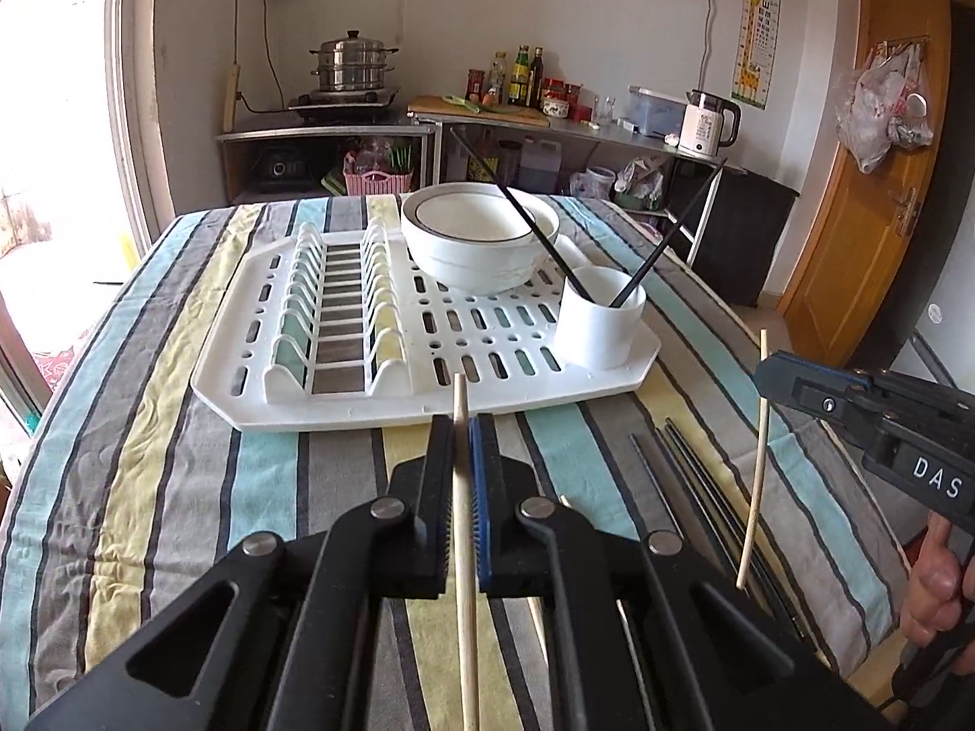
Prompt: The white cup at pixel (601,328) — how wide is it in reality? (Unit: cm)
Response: Looks like 6.4 centimetres.

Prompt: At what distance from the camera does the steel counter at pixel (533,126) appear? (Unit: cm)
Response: I'd say 113.4 centimetres.

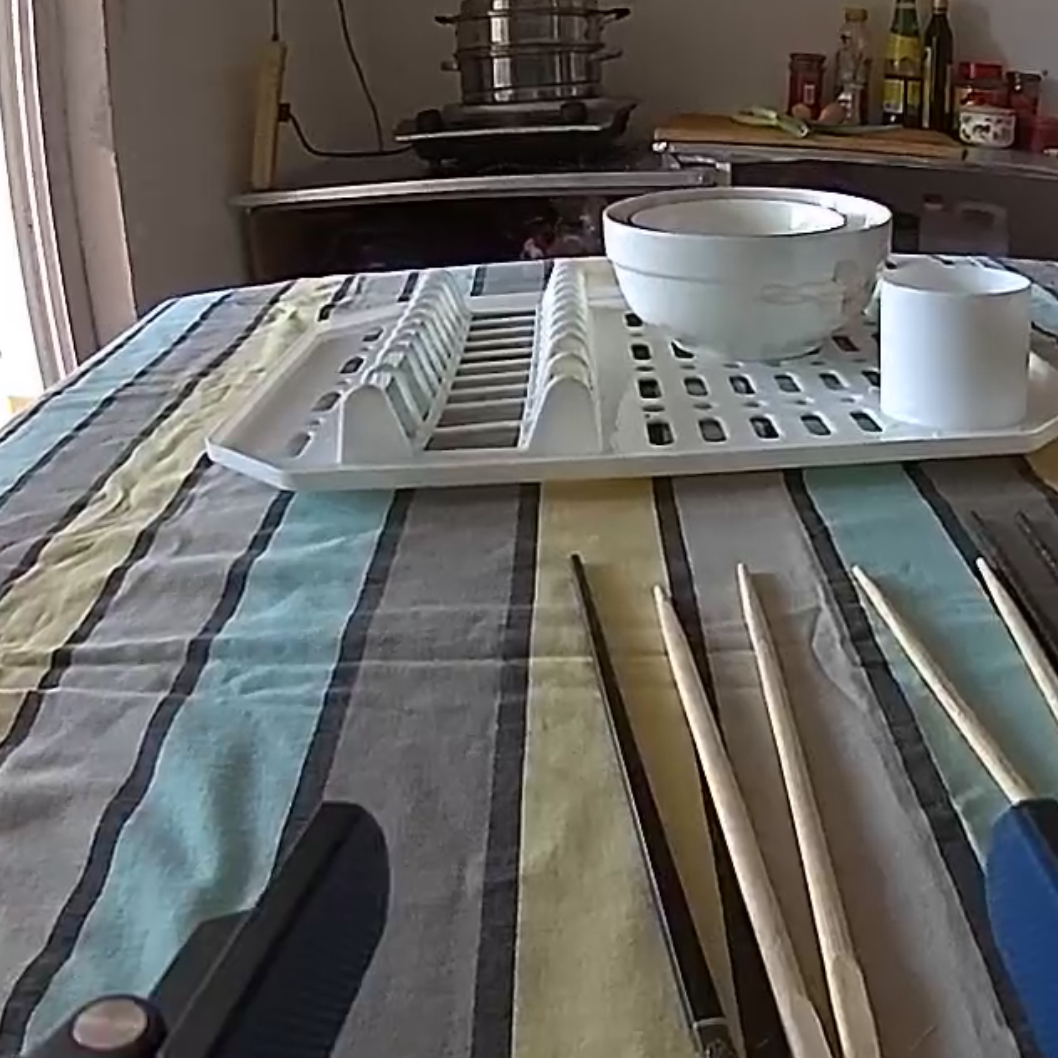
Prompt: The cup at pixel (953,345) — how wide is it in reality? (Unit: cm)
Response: Looks like 6.5 centimetres.

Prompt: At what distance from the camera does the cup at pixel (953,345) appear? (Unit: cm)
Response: I'd say 41.0 centimetres.

